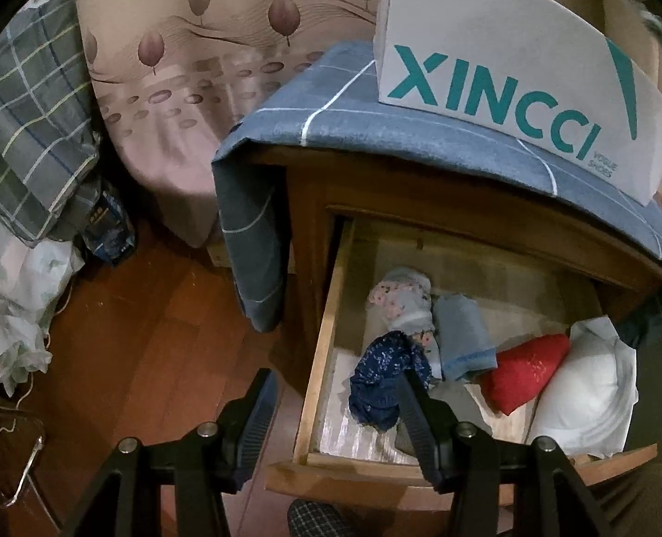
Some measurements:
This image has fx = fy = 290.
Is the grey floral roll at pixel (406, 303) further back in the scene than the open drawer at pixel (327, 329)? (yes/no)
yes
What distance is the wooden floor at pixel (157, 325) from the camera at? [millimetres] A rough figure will do. Spell it out.
five hundred ninety-eight millimetres
Which has the larger distance to the camera, the wooden nightstand at pixel (434, 196) or the point at (329, 319)?
the point at (329, 319)
Find the distance between the wooden nightstand at pixel (434, 196) and the grey floral roll at pixel (406, 303). [millimetres] A rough figure will do. Spell it out.
one hundred thirty-seven millimetres
For this photo, is the checked slipper at pixel (318, 524) or the point at (577, 342) closer to the camera?
the point at (577, 342)
I want to know how far the point at (337, 87) is from the camera. [millimetres] A rough figure will do. Spell it out.
one hundred eighty-two millimetres
Between the point at (306, 145) and the point at (454, 227), which is nearer the lens?
the point at (306, 145)
What's the camera's distance to the point at (153, 264)? [millimetres] A rough figure will do. Spell it out.
seven hundred seven millimetres
